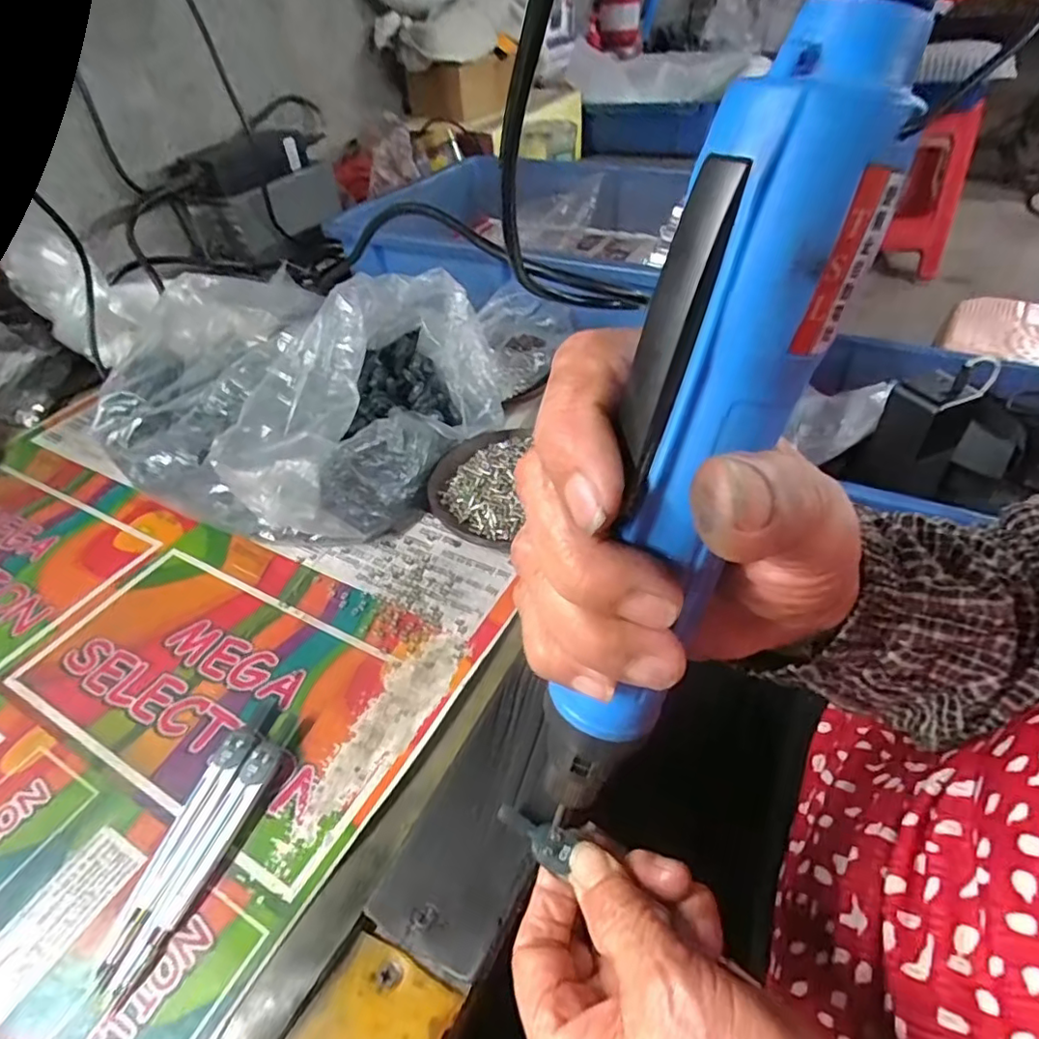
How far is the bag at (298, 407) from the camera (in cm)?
44.2
